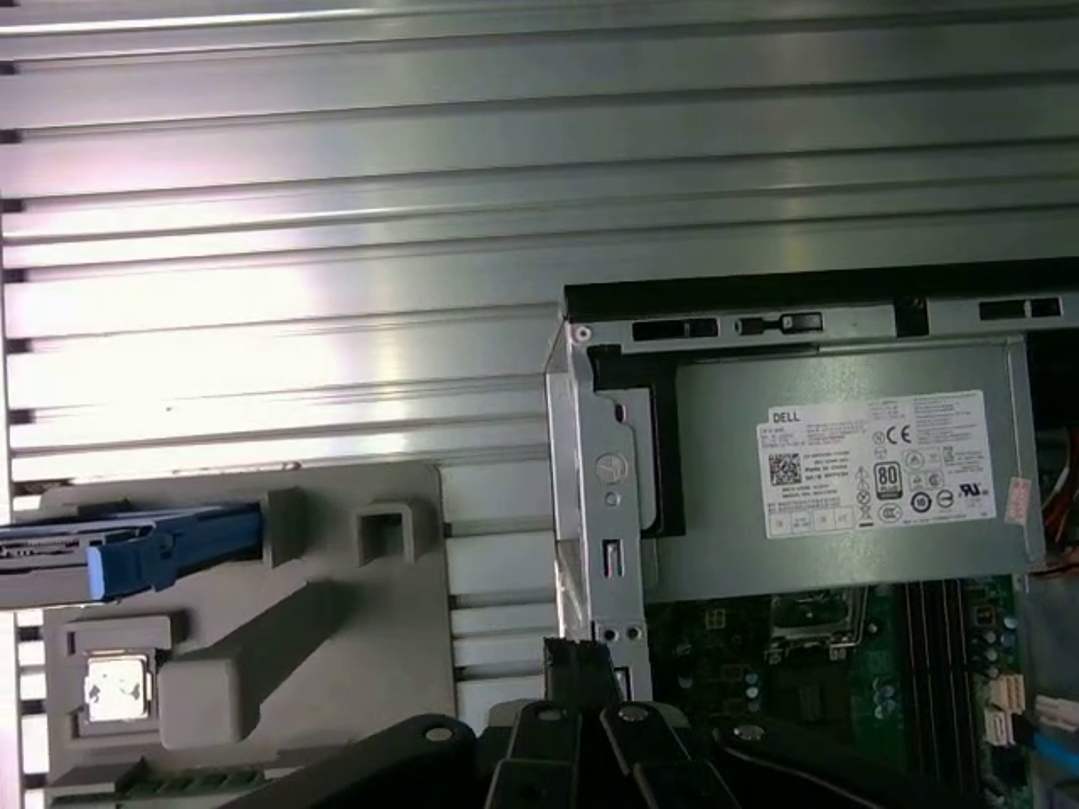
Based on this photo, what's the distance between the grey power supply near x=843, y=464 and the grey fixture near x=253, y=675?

21.9 centimetres.

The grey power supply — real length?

11.7 centimetres.

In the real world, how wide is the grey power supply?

7.7 centimetres.

